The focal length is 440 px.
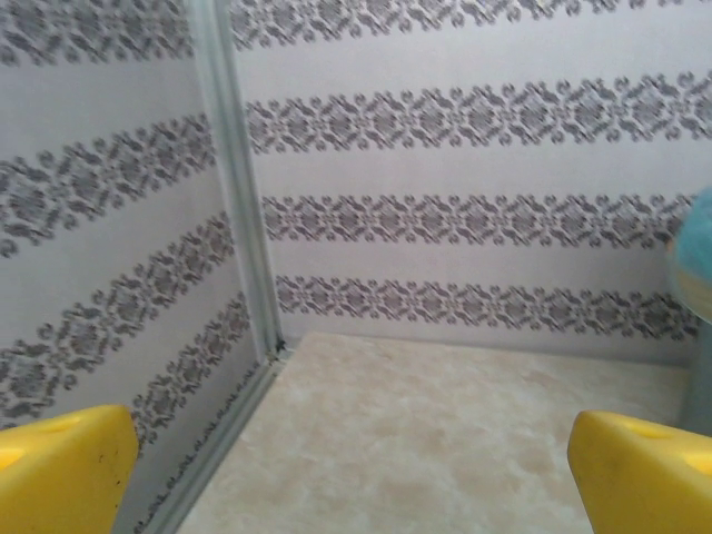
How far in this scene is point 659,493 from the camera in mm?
69

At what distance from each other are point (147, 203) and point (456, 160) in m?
0.377

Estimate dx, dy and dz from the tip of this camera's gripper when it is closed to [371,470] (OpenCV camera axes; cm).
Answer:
(2.4, 19.0, 39.6)

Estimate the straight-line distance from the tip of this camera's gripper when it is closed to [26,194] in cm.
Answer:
38.0

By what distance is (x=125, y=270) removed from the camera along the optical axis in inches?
17.96

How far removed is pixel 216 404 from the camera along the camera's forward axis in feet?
2.065

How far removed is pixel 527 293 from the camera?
0.617 metres

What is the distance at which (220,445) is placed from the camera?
0.573 m

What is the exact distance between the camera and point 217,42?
551mm

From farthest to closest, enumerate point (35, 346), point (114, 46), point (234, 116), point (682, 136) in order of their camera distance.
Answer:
point (234, 116) > point (682, 136) > point (114, 46) > point (35, 346)

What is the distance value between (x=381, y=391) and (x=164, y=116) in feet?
1.447

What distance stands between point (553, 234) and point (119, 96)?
0.533 m

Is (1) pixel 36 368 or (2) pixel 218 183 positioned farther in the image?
(2) pixel 218 183

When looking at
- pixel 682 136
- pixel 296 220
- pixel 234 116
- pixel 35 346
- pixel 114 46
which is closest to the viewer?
pixel 35 346

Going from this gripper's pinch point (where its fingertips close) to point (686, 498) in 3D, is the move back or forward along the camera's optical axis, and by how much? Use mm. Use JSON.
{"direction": "back", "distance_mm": 30}

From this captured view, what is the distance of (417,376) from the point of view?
623 millimetres

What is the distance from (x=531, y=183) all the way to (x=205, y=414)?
20.99 inches

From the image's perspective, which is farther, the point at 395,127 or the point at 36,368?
the point at 395,127

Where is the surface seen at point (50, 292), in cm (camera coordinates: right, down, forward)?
(-25.8, 1.9, 37.6)

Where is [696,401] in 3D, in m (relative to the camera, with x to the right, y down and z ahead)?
(0.307, 0.115, 0.382)

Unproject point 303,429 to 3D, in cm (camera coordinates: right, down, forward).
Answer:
(-5.7, 20.1, 55.2)

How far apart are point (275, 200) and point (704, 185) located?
0.545 m

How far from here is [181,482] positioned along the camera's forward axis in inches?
20.90

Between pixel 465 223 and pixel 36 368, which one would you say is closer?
pixel 36 368

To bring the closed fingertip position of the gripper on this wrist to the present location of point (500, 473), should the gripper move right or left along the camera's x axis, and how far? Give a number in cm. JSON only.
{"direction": "right", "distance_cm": 16.3}

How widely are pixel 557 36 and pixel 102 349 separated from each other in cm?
58.5

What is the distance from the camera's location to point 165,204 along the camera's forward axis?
1.673 ft
